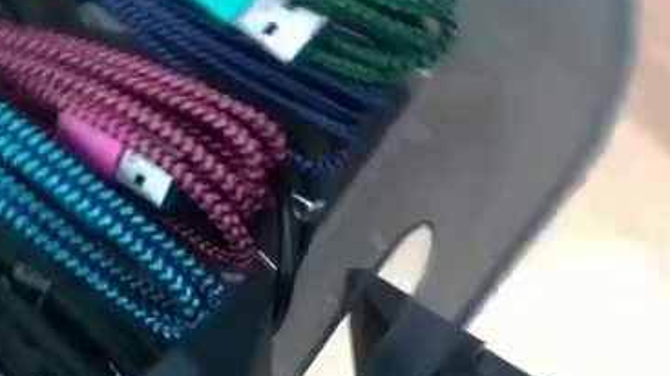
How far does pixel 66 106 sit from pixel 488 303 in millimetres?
107

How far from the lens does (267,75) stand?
0.122 m

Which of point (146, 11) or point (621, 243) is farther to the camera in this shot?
point (621, 243)

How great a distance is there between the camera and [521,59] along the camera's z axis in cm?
13.5

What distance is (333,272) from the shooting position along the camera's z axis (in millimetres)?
146

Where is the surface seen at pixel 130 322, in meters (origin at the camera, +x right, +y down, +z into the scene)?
(-0.040, 0.026, 0.111)

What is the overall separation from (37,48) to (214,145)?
44 millimetres

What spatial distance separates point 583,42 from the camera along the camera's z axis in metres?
0.134

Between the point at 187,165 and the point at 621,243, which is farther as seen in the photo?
the point at 621,243

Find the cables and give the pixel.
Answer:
(92, 135)

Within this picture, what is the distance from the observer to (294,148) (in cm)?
12.6

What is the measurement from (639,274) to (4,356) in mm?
139

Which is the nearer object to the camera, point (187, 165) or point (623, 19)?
point (187, 165)

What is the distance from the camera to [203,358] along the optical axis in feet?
0.227

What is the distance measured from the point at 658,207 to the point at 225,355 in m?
0.110

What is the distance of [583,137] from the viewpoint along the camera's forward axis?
138 millimetres

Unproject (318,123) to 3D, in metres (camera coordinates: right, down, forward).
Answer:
(-0.004, -0.013, 0.125)

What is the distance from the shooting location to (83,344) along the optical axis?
112 mm
